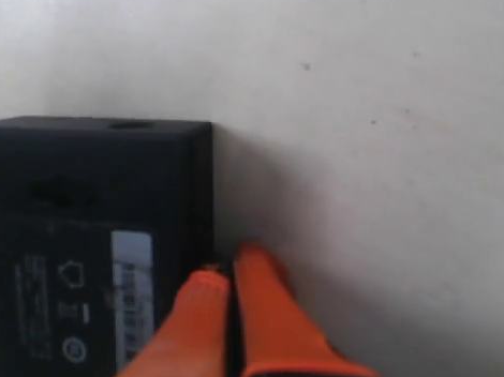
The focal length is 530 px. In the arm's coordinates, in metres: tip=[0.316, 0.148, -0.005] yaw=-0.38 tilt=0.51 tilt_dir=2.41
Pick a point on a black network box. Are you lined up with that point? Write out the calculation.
Black network box: pixel (90, 210)
Going straight down, the gripper lands at: (252, 284)
Gap right in the image ≈ -0.027 m
Gap up in the image ≈ 0.022 m
Image right, in the arm's axes = (cos(yaw), sin(yaw)) = (cos(-0.38), sin(-0.38)) = (0.929, -0.371)
Image up, in the arm's axes = (-sin(yaw), cos(yaw)) = (0.371, 0.929)
Move = gap right × image right + gap up × image up = -0.027 × (0.929, -0.371) + 0.022 × (0.371, 0.929) = (-0.017, 0.030) m
New position = tip + move = (0.316, 0.148) + (-0.017, 0.030) = (0.299, 0.178) m
Distance to move = √((-0.017)² + 0.030²) = 0.034 m
Lined up (within 0.02 m)? 0.034 ≥ 0.02, so no
